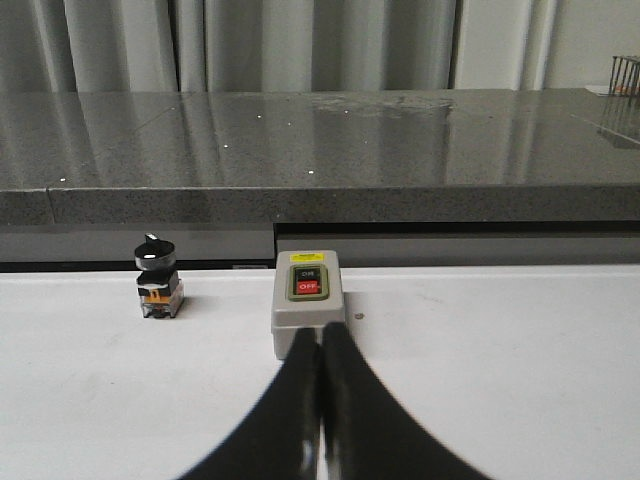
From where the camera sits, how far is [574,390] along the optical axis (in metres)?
0.38

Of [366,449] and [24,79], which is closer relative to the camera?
[366,449]

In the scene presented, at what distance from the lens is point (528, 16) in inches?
40.14

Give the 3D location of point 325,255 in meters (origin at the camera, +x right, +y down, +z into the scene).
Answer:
(0.008, 0.026, 0.470)

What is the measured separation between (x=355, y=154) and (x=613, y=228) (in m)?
0.30

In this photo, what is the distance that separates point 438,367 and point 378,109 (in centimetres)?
59.8

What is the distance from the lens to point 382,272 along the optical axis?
1.787 ft

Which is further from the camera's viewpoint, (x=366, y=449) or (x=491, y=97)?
(x=491, y=97)

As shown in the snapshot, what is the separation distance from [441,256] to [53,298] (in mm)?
410

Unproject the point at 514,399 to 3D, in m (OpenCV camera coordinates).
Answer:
(0.146, 0.126, 0.367)

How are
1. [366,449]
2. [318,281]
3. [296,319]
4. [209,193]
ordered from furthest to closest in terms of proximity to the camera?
1. [209,193]
2. [318,281]
3. [296,319]
4. [366,449]

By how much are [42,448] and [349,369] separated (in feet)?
1.05

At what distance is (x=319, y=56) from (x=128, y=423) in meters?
0.90

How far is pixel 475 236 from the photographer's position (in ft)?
1.80

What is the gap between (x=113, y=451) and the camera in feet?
1.06

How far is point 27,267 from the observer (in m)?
0.54

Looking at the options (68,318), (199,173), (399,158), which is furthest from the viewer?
(399,158)

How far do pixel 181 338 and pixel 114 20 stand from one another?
0.86 m

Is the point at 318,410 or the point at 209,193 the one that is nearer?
the point at 318,410

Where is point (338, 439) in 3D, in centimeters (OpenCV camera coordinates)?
(0.3, 3.2, 7.5)

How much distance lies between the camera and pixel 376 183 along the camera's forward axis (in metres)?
0.53

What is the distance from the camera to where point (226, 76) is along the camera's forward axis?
1.07 metres

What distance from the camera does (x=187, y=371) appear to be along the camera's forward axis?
395 mm
